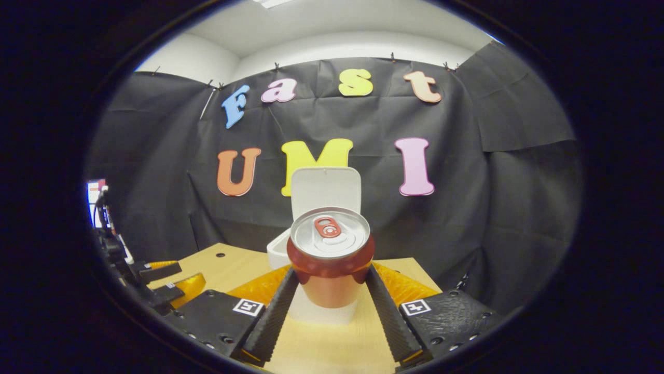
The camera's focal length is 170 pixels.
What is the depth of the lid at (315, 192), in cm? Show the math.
Actual size ≈ 19.3 cm
Edge pixels: (291, 194), (360, 189)
Apparent size = √((360 - 291)² + (194 - 189)²) = 69 px
Depth = focal length × actual size / apparent size = 170 × 19.3 / 69 = 47.6 cm
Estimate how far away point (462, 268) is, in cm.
62.4
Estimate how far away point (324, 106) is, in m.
0.77
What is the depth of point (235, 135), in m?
0.82
